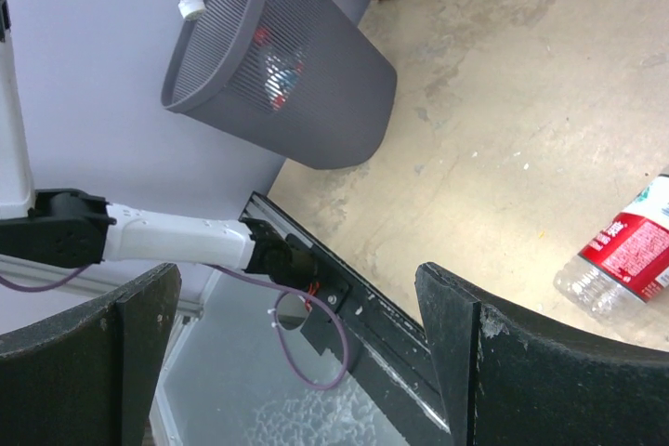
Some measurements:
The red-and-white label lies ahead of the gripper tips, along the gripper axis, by 10.4 centimetres.
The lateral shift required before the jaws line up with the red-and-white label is 27.3 centimetres right.
